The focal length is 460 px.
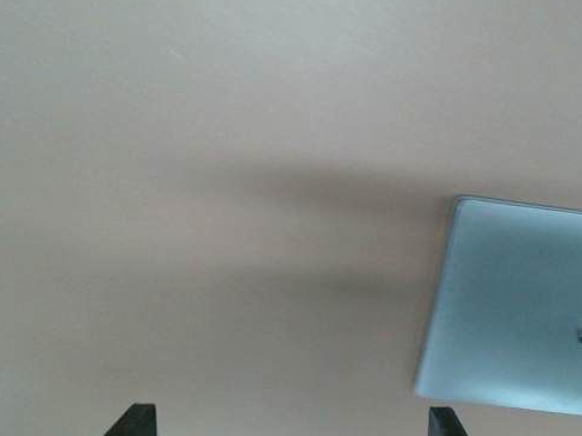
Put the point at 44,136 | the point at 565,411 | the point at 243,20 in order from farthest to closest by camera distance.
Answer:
the point at 565,411
the point at 44,136
the point at 243,20

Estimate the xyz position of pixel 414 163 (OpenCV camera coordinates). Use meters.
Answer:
(0.107, -0.047, 0.397)

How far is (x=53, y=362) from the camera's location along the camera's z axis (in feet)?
1.583

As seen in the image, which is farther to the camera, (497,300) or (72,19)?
(497,300)

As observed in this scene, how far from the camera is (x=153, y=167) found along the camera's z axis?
16.41 inches

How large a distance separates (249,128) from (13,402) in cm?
39.1

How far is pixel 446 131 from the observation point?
0.386 meters

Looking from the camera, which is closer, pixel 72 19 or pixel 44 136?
pixel 72 19

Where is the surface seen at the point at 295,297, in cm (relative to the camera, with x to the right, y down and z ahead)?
(0.4, 7.6, 44.0)

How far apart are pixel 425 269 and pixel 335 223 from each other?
3.73 inches

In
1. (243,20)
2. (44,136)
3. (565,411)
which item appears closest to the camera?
(243,20)

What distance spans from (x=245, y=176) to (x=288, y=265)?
0.090 m

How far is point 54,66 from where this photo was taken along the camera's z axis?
0.401m

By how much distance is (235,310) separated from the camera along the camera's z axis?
448mm

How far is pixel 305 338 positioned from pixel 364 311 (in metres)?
0.064

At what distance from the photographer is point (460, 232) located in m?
0.405

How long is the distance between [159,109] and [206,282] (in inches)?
6.38

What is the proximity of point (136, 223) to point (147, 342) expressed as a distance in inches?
4.90

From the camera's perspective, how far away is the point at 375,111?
387mm

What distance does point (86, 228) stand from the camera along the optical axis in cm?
43.8

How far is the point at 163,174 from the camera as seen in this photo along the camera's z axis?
41.8 centimetres

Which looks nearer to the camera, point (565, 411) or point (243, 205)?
point (243, 205)

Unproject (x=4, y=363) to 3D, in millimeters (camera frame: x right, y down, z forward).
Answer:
(-296, 151, 488)
